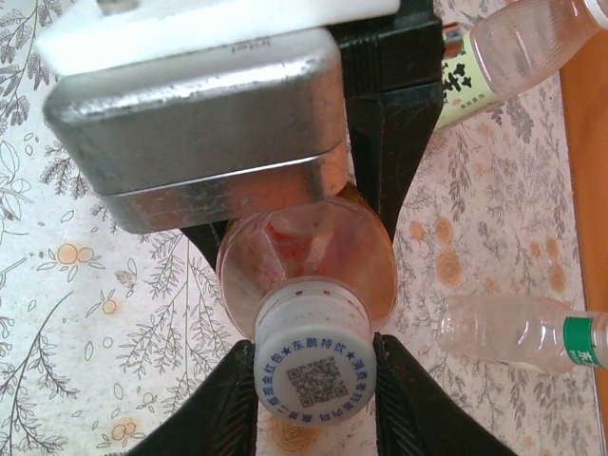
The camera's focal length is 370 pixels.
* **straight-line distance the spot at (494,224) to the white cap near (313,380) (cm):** 42.1
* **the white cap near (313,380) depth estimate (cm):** 8.3
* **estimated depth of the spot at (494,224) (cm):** 43.8
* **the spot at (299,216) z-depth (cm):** 11.6
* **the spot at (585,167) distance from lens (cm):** 56.4
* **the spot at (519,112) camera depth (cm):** 50.1
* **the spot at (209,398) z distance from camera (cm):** 6.3
